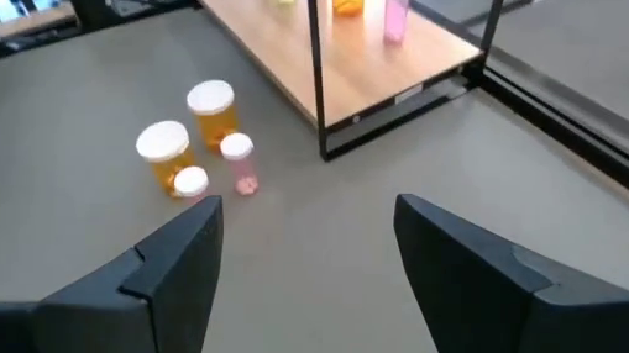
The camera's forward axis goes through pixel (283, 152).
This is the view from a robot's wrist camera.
State the position of the pink bottle relative to the fingertips of the gripper as x, y, z values in centimeters, with the camera axes being x right, y down, z forward.
(10.7, -16.4, 30.8)
